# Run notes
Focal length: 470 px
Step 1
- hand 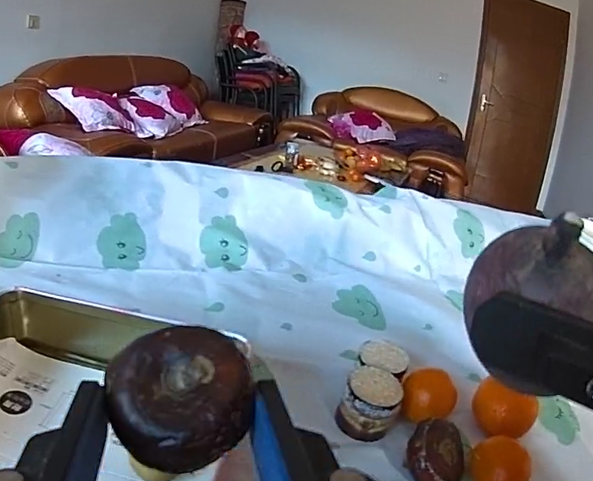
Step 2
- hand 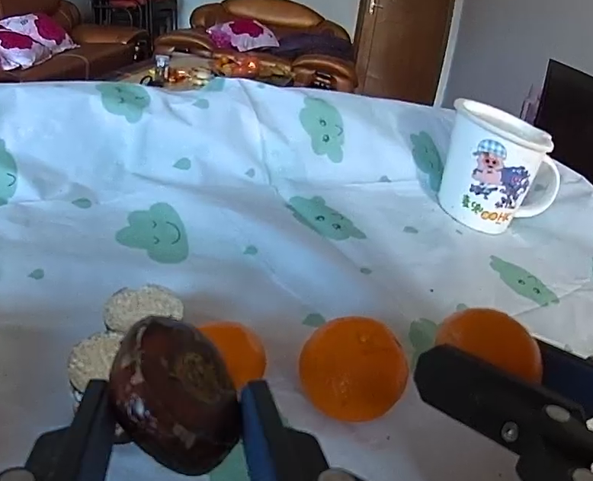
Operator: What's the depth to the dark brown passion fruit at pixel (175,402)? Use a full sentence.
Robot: In camera coordinates, the dark brown passion fruit at pixel (175,402) has a depth of 0.3 ft.
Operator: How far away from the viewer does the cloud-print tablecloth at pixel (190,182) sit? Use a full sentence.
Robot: The camera is separated from the cloud-print tablecloth at pixel (190,182) by 1.1 ft.
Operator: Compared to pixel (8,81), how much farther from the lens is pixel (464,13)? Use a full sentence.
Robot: Measured from the camera, pixel (464,13) sits behind pixel (8,81) by 6.6 ft.
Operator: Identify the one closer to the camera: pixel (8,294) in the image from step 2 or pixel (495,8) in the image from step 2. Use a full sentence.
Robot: Of pixel (495,8) in the image from step 2 and pixel (8,294) in the image from step 2, the one nearer the lens is pixel (8,294) in the image from step 2.
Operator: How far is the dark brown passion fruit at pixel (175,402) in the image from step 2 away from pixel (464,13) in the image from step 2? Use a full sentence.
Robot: The distance from the dark brown passion fruit at pixel (175,402) in the image from step 2 to pixel (464,13) in the image from step 2 is 15.3 ft.
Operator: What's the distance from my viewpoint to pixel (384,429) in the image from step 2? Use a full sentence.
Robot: The distance from the camera to pixel (384,429) in the image from step 2 is 0.6 ft.
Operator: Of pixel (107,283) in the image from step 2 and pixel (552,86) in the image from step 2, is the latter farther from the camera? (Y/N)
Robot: Y.
